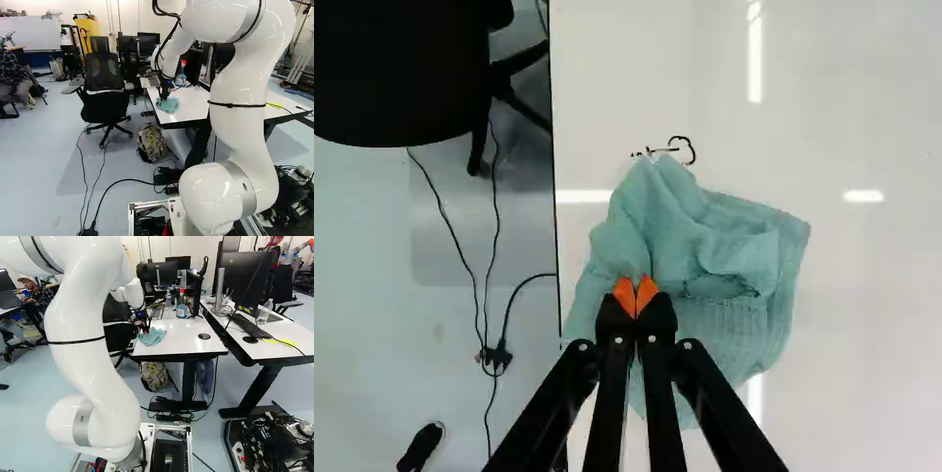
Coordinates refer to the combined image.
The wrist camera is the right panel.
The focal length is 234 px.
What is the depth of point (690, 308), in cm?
20.4
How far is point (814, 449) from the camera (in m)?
0.225
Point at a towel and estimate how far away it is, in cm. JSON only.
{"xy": [706, 246], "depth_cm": 19.9}
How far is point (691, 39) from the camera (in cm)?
21.1
